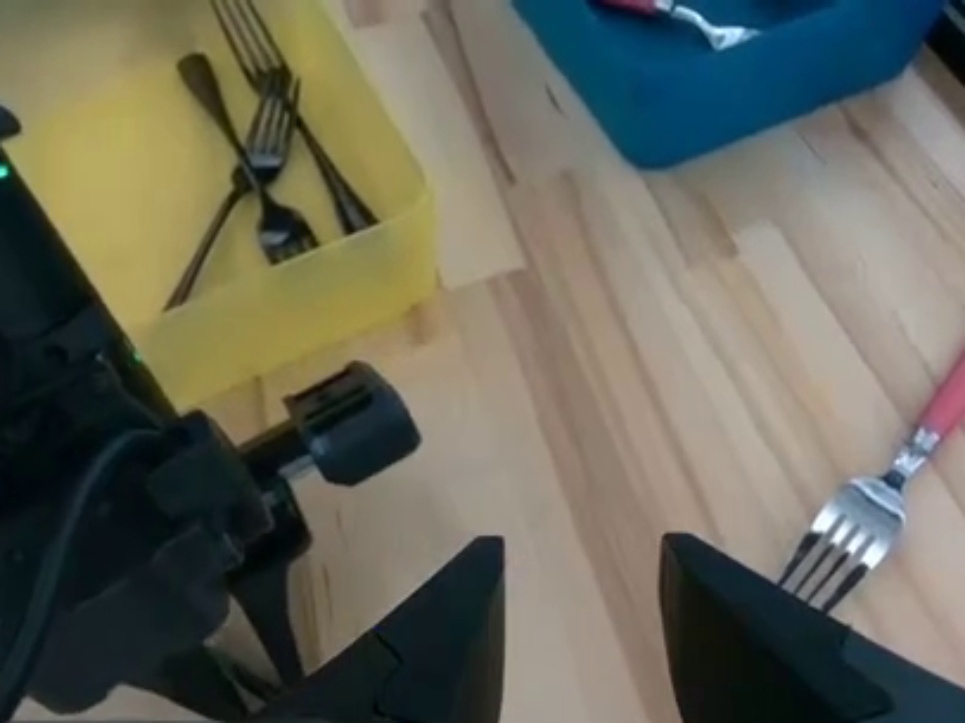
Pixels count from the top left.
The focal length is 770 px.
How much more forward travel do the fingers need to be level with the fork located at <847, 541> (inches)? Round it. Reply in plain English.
For the fingertips to be even with the fork located at <847, 541>, the arm must advance 6 inches.
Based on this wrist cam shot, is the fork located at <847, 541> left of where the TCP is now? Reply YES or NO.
NO
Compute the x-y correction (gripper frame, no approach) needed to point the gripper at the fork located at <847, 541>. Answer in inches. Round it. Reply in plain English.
To line the gripper up with the fork located at <847, 541> in its own frame, it should move 4 inches right and 3 inches down.
